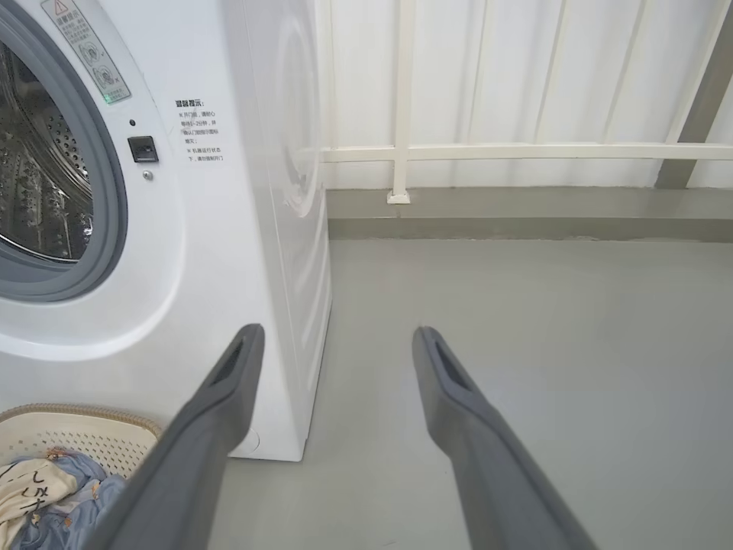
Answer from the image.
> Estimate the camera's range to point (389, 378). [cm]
66.9 centimetres
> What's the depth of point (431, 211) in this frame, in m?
1.124 metres
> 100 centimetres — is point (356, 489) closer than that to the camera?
yes
